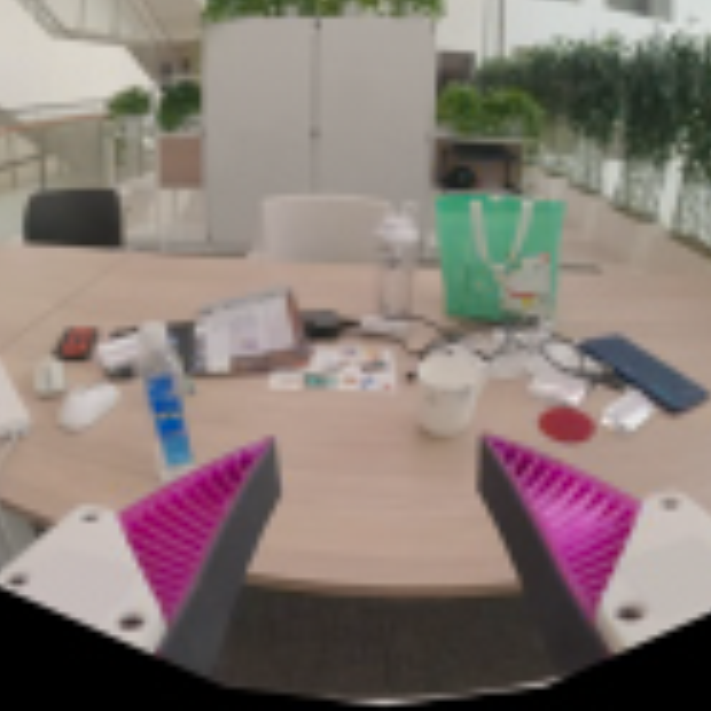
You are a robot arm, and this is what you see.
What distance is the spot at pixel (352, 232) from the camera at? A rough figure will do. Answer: Approx. 5 feet.
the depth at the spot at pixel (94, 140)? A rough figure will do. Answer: Approx. 14 feet.
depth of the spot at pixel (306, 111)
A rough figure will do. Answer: Approx. 10 feet.
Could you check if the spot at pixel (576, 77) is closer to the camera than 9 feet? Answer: No.
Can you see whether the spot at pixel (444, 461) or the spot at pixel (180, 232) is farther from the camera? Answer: The spot at pixel (180, 232).
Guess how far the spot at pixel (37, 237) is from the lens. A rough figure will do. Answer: Approx. 5 feet.
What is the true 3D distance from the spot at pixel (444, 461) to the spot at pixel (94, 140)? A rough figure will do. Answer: Approx. 17 feet.
